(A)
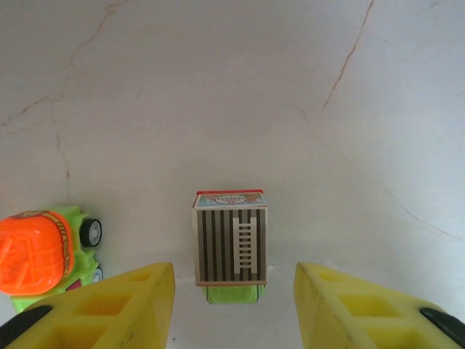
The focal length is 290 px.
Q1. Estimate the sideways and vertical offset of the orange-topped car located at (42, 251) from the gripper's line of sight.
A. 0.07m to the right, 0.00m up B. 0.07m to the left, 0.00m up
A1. B

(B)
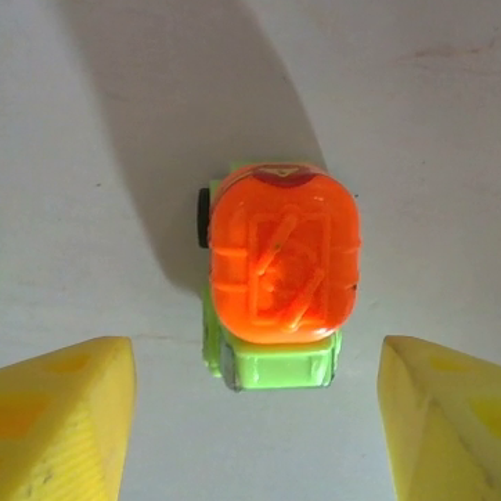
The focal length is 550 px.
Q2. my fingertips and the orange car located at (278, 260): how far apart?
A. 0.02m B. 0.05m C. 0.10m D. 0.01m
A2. A

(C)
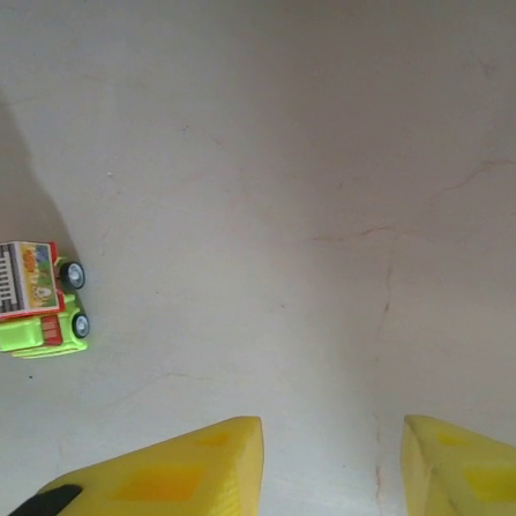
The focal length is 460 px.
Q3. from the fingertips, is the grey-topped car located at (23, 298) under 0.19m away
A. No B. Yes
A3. B

